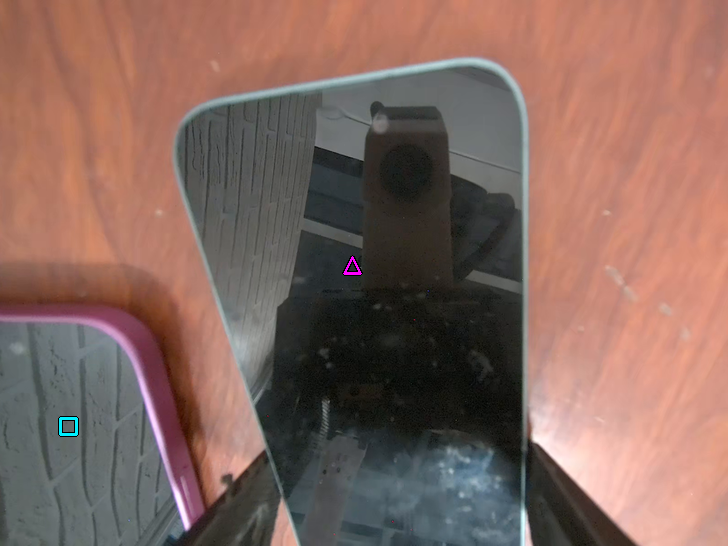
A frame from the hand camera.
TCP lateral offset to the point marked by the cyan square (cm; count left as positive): +10.3
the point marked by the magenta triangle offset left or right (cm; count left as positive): +1.3
